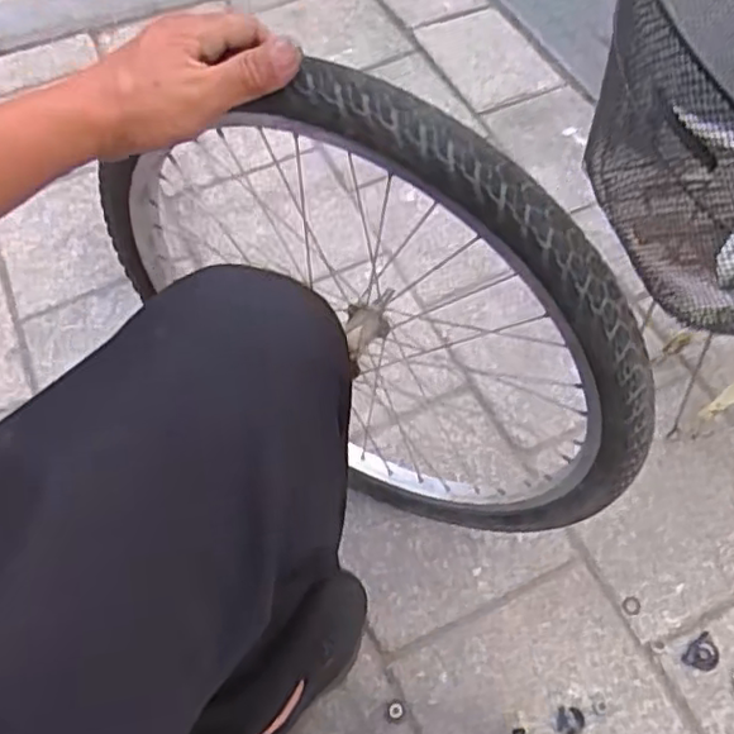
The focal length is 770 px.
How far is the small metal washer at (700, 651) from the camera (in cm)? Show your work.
Edge pixels: (704, 631), (704, 672)
Actual size ~ 4.3 cm
Size in pixels = 672 - 631 = 41 px
Distance from the camera = focal length * actual size / size in pixels = 770 * 4.3 / 41 = 80.8 cm
